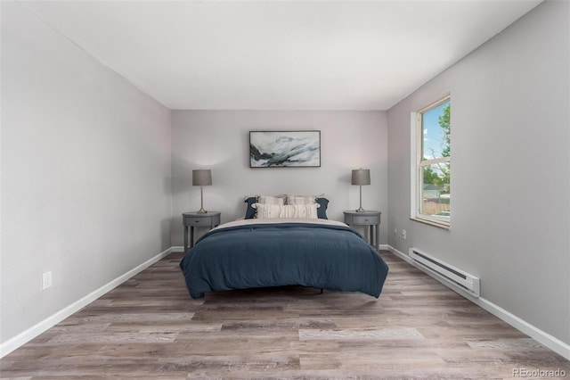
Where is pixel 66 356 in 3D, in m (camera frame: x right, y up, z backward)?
(-1.40, -1.06, -1.91)

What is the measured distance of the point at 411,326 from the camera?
2264 millimetres

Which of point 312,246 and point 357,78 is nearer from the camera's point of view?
point 312,246

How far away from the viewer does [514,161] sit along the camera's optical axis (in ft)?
7.49

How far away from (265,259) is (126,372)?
4.26 ft

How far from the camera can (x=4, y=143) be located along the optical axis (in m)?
1.93

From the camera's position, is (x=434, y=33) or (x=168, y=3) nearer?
(x=168, y=3)

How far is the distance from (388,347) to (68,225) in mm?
2676

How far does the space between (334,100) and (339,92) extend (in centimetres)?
38

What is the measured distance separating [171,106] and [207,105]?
23.4 inches

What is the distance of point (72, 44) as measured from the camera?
2.58 meters

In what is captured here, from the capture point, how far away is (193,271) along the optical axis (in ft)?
8.96

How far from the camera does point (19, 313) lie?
202 cm

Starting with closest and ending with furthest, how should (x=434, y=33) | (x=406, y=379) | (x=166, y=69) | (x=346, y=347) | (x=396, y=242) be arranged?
(x=406, y=379) → (x=346, y=347) → (x=434, y=33) → (x=166, y=69) → (x=396, y=242)

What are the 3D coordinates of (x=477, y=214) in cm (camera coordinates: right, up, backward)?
(175, -22, -270)

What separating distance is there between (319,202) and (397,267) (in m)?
1.40

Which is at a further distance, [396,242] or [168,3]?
[396,242]

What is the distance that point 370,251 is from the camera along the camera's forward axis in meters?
2.75

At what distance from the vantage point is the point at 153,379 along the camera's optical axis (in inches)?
65.6

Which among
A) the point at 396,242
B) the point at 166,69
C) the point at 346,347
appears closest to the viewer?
the point at 346,347

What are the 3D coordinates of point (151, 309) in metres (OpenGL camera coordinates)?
(-1.18, -1.05, -2.63)

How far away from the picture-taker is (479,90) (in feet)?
8.74

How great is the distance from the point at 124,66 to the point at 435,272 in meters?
4.04
